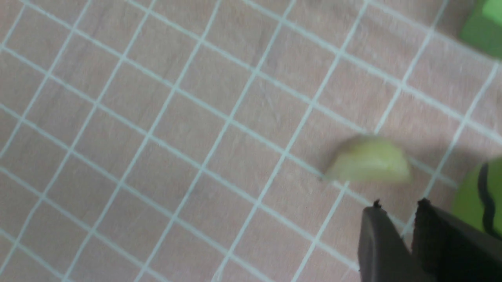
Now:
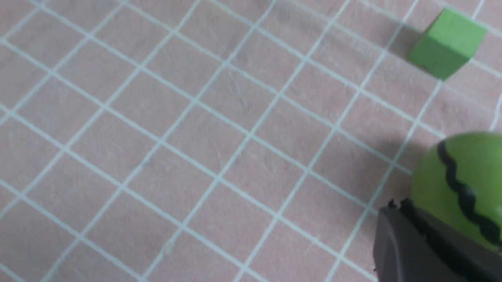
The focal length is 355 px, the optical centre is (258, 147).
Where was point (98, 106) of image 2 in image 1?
[143, 136]
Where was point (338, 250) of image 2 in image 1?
hidden
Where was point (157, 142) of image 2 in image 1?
[199, 169]
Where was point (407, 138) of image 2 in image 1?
[453, 141]
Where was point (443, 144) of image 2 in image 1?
[485, 170]
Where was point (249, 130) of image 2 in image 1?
[284, 148]
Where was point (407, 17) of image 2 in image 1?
out of view
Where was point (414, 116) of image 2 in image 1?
[462, 114]
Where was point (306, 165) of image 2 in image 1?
[343, 183]
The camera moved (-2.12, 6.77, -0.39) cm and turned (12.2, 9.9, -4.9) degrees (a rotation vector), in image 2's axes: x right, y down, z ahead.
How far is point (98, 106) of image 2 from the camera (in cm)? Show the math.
Same point in image 1: (143, 136)
Lens distortion: small
Without the rotation = (143, 136) rotated by (-12.2, -9.9, 4.9) degrees = (66, 201)
Parallax in y = 201 - 106 = 95 px
Pixels from centre = 201 - 147 = 54 px
Depth = (focal length · move down - pixels from centre · move ahead) / parallax = (355 · 6.77 - 54 · (-0.39)) / 95 = (2403.35 - (-21.06)) / 95 = 2424.41 / 95 = 25.5 cm
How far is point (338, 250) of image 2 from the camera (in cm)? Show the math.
Same point in image 1: hidden, so can't triangulate
Depth by eye ≈ 23.3 cm
